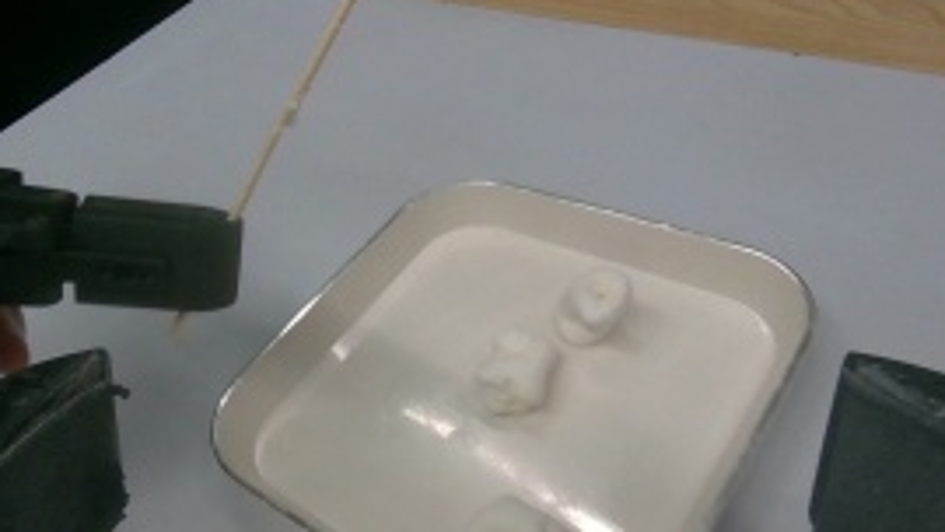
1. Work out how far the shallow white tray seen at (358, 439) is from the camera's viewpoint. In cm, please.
~25.0 centimeters
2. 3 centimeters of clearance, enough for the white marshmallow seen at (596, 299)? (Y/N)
Y
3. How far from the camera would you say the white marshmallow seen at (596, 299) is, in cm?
~23.7 centimeters
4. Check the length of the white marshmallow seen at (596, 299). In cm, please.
~2.8 centimeters
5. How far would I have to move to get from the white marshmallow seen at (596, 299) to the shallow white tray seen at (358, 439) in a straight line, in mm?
~88 millimeters
